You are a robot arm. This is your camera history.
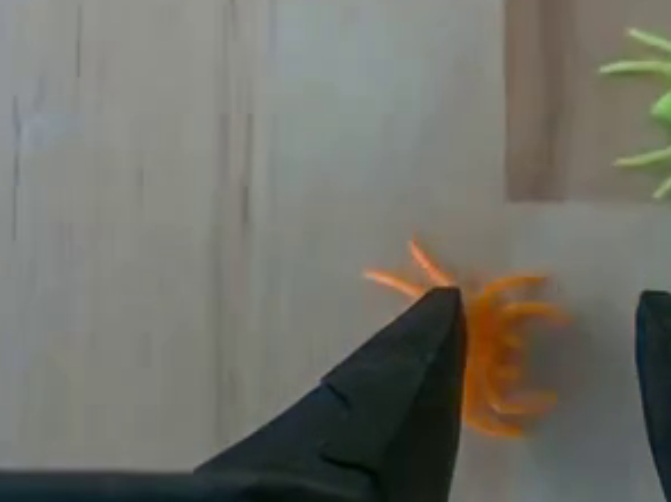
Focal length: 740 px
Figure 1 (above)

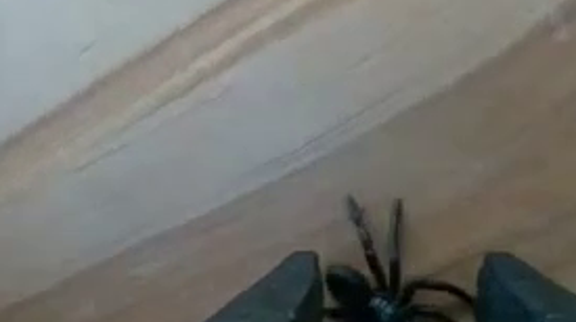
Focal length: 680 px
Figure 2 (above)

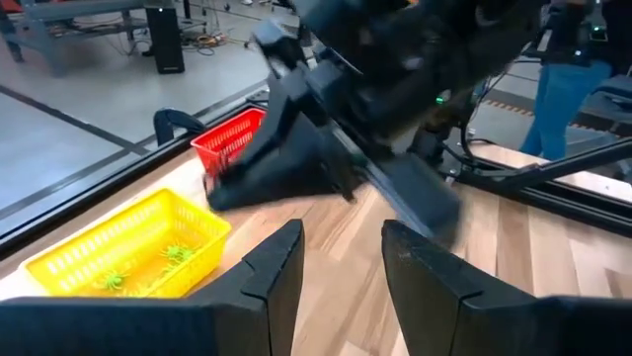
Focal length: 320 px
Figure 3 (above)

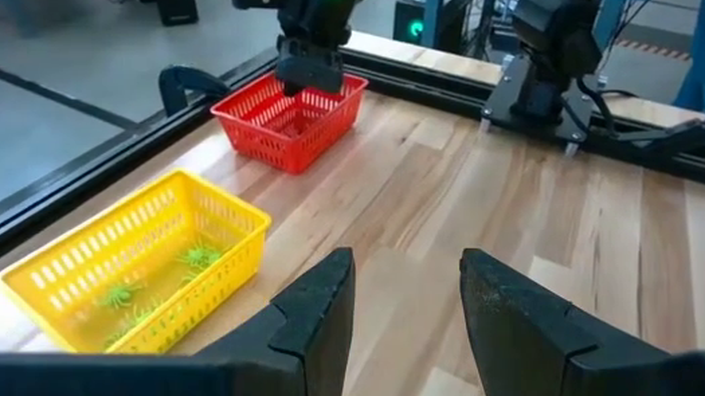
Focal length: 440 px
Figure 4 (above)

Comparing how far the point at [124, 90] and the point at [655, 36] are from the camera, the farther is the point at [655, 36].
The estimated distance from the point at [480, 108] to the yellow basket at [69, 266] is 47 cm.
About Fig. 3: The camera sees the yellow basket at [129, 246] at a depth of 36 cm.
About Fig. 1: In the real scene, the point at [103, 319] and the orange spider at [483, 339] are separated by 6 cm, point to point.
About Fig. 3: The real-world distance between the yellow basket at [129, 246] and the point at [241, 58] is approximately 366 cm.
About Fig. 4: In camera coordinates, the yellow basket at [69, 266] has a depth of 33 cm.
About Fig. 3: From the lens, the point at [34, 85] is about 260 cm away.
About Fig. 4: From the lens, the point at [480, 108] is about 56 cm away.
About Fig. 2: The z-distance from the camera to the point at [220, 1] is 11 cm.
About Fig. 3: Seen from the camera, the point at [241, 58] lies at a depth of 364 cm.
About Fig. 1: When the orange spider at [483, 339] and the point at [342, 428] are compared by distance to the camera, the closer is the point at [342, 428].
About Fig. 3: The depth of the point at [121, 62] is 318 cm.
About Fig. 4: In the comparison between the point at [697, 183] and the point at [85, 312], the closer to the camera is the point at [85, 312].
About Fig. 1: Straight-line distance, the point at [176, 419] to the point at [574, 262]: 7 cm.
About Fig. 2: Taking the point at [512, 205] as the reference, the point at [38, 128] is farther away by 3 cm.
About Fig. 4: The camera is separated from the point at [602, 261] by 38 cm.
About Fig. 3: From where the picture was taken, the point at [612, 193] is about 55 cm away.
